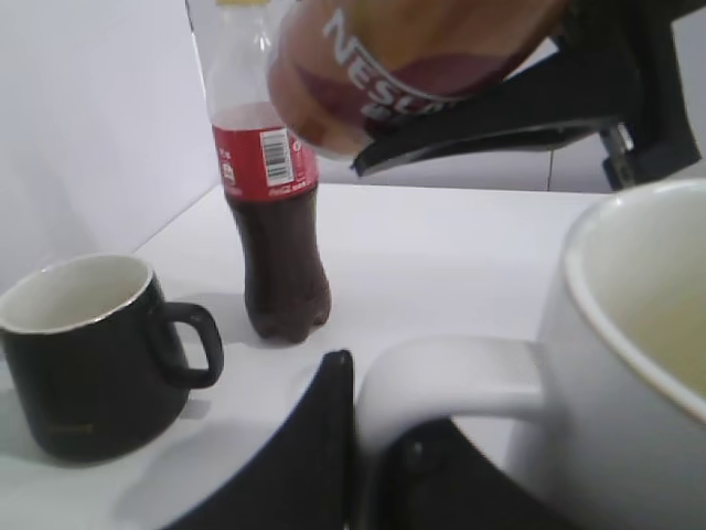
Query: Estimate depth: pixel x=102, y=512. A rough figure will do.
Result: about 27 cm
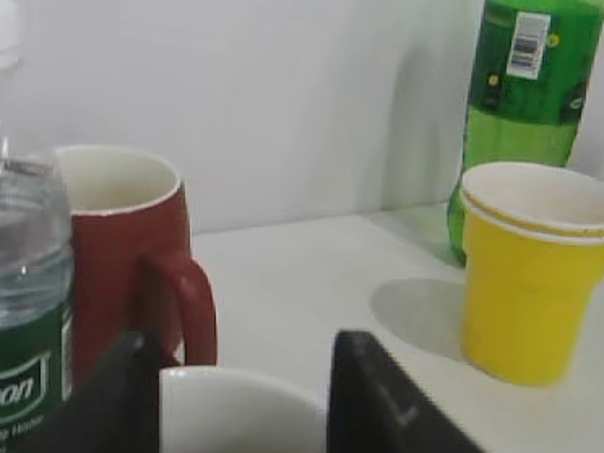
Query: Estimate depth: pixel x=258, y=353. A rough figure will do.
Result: about 38 cm
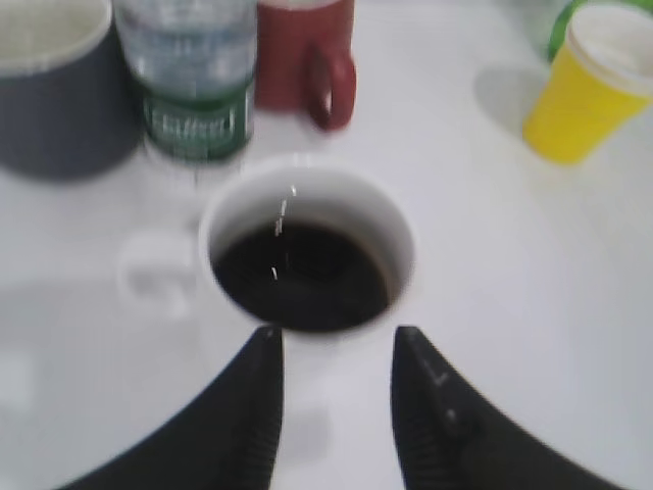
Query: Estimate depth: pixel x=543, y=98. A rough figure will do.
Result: about 32 cm
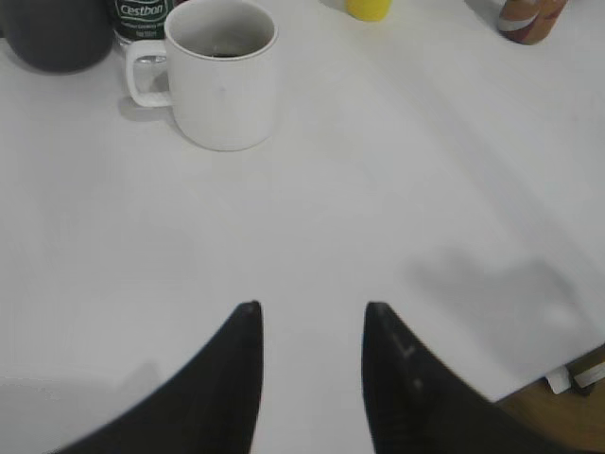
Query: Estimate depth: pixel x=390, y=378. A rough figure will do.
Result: about 9 cm
